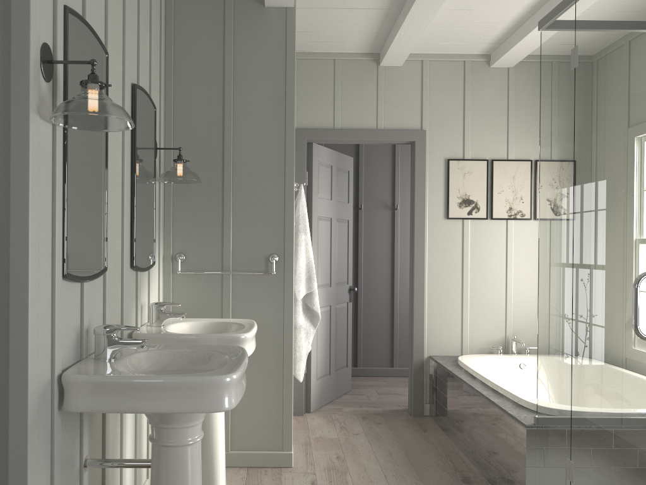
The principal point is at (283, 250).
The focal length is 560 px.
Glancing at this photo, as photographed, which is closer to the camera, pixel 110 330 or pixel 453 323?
pixel 110 330

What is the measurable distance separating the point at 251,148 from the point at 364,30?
1314 millimetres

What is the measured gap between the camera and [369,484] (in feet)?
9.95

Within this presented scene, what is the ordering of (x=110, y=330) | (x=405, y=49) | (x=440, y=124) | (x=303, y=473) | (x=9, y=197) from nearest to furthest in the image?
(x=9, y=197), (x=110, y=330), (x=303, y=473), (x=405, y=49), (x=440, y=124)

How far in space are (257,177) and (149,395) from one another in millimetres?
1840

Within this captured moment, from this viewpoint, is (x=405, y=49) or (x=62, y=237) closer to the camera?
(x=62, y=237)

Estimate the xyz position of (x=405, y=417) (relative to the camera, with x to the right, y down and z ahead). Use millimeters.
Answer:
(922, 1266, 4243)

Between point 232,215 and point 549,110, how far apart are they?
173 cm

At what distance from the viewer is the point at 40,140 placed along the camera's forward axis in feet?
5.14

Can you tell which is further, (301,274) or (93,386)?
(301,274)

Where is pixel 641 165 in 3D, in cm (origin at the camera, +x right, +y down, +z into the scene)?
(120, -29, 188)

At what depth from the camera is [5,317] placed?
4.90ft

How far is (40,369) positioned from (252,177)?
1913 millimetres

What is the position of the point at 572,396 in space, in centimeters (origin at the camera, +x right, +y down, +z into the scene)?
(119, 60, 231)

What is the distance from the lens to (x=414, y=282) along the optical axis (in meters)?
4.27

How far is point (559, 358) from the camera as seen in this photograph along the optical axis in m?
2.41

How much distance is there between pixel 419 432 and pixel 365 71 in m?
2.69

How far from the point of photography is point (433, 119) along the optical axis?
4.29 metres

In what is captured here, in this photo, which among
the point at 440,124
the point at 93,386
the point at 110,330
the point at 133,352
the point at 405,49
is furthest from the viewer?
the point at 440,124

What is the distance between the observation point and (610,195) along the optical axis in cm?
205

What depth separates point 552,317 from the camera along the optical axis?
8.15 feet

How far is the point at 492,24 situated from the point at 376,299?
109 inches

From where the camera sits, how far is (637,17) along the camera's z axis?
1.90 m
